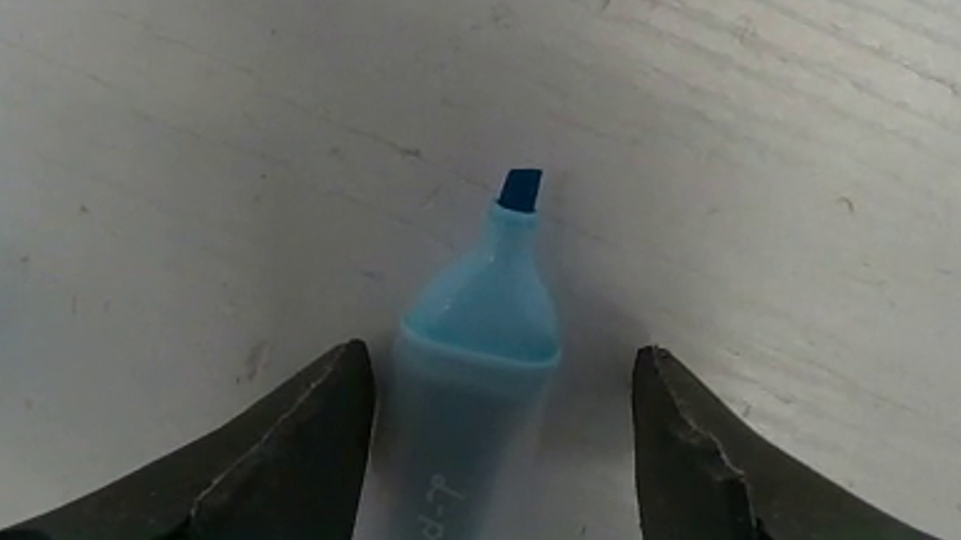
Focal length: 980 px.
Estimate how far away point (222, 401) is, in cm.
15.1
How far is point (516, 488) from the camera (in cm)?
15.5
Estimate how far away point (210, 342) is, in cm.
14.8
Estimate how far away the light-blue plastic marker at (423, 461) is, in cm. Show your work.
True span ≈ 2.2 cm
Endpoints: (374, 447), (515, 488)
Span in pixels = sqrt((515 - 374)^2 + (488 - 447)^2) = 147 px
Depth = focal length * true span / span in pixels = 980 * 2.2 / 147 = 14.7 cm
